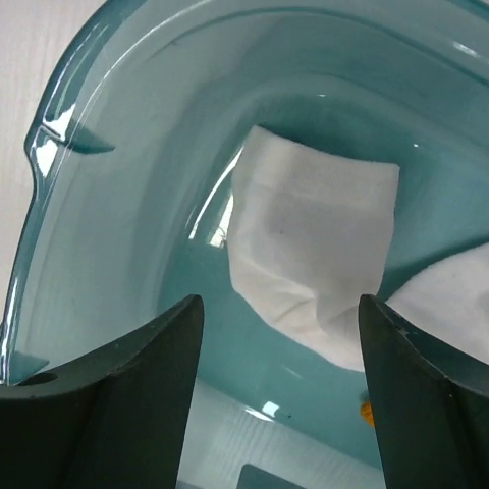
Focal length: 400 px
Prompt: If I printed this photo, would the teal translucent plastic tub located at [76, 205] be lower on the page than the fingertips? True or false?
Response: False.

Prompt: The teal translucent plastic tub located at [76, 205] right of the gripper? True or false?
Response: False.

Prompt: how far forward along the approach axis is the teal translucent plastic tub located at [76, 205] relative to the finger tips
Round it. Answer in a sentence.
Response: Ignoring sideways offset, the teal translucent plastic tub located at [76, 205] is ahead of the fingertips along the gripper's axis by 7cm.

